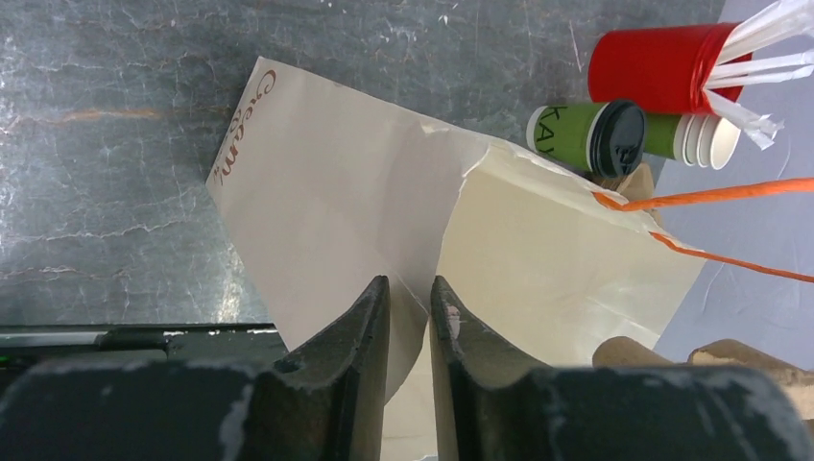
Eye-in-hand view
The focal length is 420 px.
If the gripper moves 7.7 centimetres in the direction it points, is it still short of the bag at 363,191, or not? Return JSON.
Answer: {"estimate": false}
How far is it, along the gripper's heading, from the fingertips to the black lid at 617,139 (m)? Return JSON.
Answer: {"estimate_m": 0.276}
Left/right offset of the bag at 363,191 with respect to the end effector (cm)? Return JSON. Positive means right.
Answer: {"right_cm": -1.9}
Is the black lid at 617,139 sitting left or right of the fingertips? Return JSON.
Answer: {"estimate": "right"}
